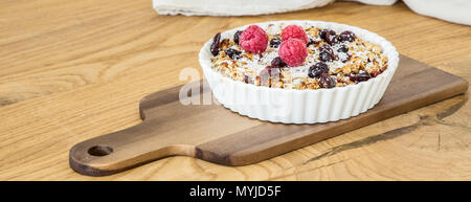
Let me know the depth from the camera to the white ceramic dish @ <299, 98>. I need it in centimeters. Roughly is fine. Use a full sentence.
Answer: The camera is separated from the white ceramic dish @ <299, 98> by 54cm.
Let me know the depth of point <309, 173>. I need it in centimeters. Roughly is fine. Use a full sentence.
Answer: The camera is separated from point <309, 173> by 52cm.
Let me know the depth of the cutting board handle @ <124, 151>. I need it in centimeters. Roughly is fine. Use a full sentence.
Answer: The camera is separated from the cutting board handle @ <124, 151> by 53cm.
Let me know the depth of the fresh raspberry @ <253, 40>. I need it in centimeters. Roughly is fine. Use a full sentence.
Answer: The camera is separated from the fresh raspberry @ <253, 40> by 59cm.
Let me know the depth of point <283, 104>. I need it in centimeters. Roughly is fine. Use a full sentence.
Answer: The camera is separated from point <283, 104> by 55cm.
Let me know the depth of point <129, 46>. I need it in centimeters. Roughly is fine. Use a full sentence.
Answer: The camera is separated from point <129, 46> by 73cm.
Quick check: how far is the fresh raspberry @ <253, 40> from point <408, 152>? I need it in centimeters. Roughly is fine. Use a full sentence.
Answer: The direct distance between the fresh raspberry @ <253, 40> and point <408, 152> works out to 13cm.
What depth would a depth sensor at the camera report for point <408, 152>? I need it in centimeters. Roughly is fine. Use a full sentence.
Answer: Measured from the camera, point <408, 152> is 54cm away.
